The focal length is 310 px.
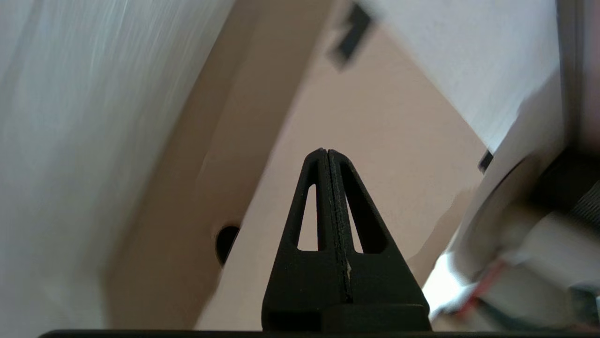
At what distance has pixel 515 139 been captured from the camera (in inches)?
24.64

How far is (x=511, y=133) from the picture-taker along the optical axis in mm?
599
